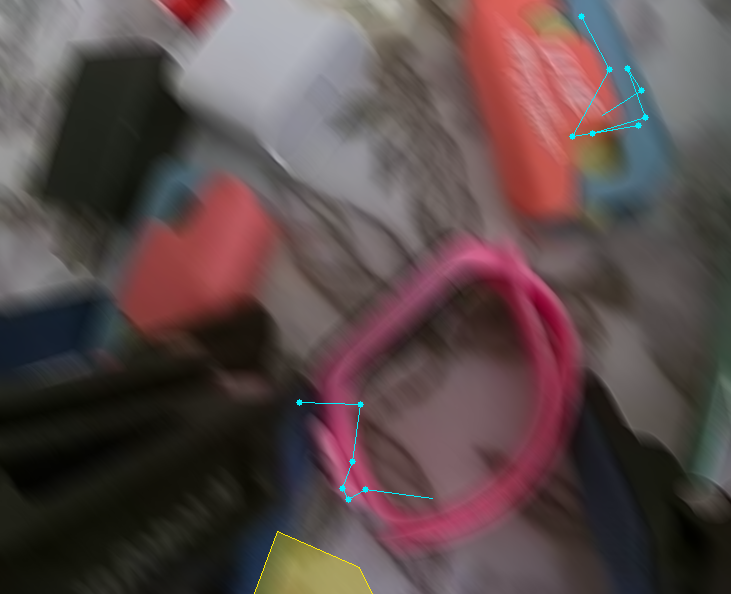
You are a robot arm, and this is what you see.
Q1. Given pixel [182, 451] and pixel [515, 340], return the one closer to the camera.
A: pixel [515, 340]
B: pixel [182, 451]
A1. B

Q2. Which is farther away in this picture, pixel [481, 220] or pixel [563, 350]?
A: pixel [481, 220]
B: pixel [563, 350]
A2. A

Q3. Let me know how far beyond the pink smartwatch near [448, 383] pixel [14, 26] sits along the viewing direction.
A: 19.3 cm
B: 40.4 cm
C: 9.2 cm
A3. C

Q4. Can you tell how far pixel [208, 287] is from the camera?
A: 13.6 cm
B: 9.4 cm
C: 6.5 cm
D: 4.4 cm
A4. A

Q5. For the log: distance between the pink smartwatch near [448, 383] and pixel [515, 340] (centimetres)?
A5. 1.9 cm

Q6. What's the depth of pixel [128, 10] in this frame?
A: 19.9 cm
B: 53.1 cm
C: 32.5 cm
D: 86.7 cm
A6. A

